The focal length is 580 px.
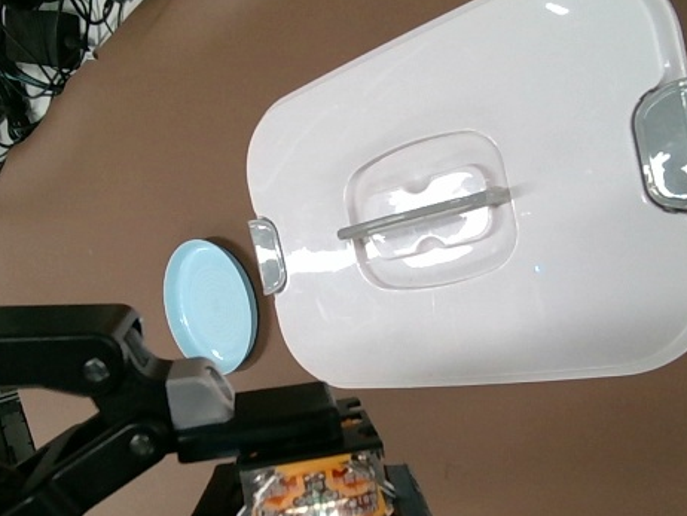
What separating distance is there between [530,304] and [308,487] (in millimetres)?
260

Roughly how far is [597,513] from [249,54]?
60.6cm

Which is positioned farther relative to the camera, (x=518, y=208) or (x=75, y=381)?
(x=518, y=208)

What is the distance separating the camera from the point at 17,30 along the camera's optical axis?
97.2 cm

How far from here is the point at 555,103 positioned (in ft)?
1.090

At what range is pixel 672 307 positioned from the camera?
1.006 ft

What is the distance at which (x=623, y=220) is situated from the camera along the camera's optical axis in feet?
1.039

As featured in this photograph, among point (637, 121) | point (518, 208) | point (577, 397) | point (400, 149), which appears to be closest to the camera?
point (637, 121)

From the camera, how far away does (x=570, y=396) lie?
49.8 cm

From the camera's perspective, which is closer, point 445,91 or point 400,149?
point 445,91

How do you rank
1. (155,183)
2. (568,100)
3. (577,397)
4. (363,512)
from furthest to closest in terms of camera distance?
(155,183) > (577,397) > (568,100) > (363,512)

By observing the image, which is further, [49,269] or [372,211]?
[49,269]

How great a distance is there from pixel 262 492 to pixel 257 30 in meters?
0.634

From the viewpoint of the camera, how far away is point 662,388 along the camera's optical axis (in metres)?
0.451

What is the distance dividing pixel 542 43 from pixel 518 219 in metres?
0.102

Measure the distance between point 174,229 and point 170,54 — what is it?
23.6 cm

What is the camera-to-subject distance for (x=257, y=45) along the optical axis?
2.222 feet

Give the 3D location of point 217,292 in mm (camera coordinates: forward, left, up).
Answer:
(773, 168, -46)

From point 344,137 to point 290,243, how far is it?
0.098 m

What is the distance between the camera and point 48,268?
108.9cm

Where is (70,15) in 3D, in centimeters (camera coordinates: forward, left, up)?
(91.0, 42.3, 37.6)

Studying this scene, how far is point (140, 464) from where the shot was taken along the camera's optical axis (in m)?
0.150

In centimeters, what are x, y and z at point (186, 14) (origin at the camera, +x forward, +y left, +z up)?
(74.6, 19.9, 31.0)
